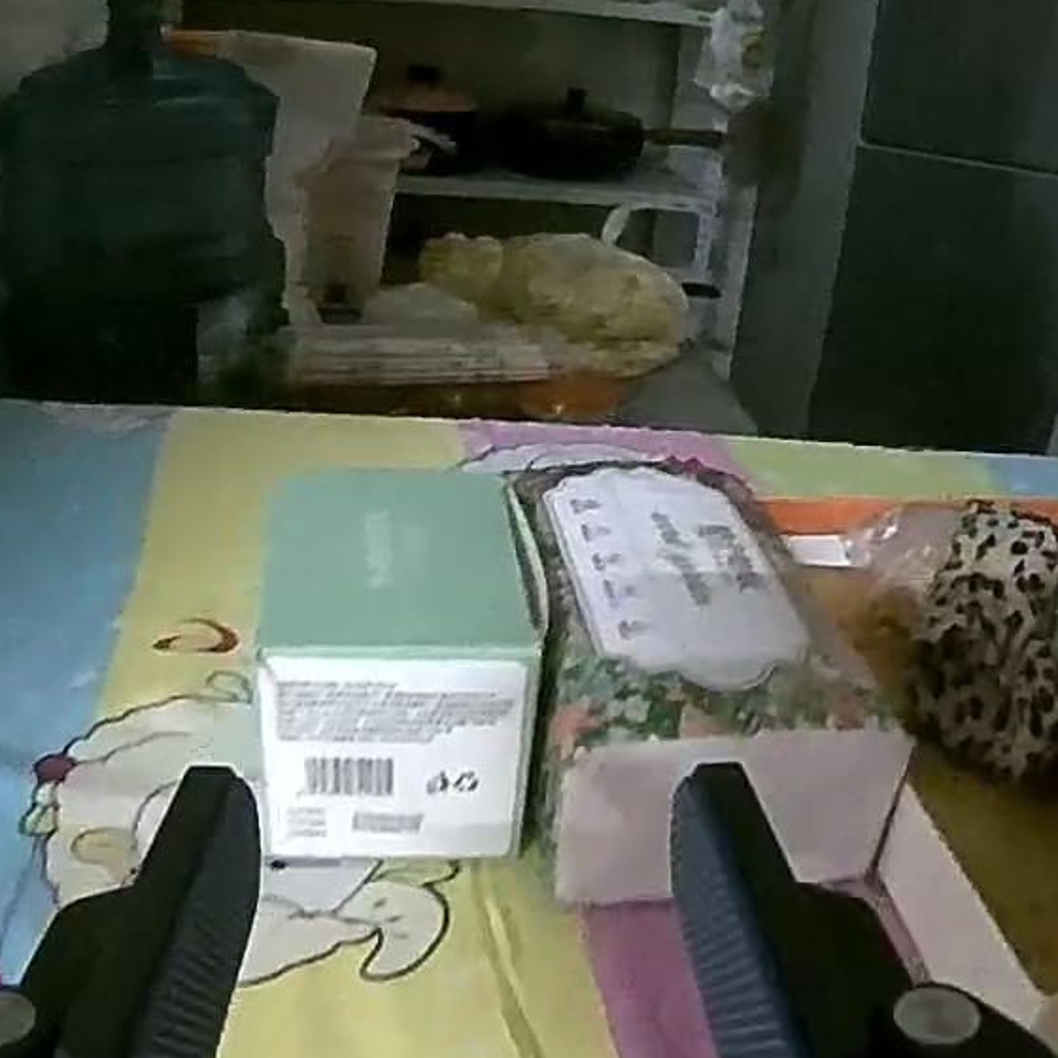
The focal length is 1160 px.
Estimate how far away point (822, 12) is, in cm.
194.4
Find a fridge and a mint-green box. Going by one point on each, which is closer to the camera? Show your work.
Fridge: pixel (983, 6), depth: about 173.4 cm
Mint-green box: pixel (395, 628), depth: about 25.8 cm
Compare the depths: 25.8 < 173.4
Answer: mint-green box
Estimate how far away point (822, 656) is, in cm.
27.6
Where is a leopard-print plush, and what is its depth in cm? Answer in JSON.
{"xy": [1047, 637], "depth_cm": 32.4}
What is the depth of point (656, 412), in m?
1.301
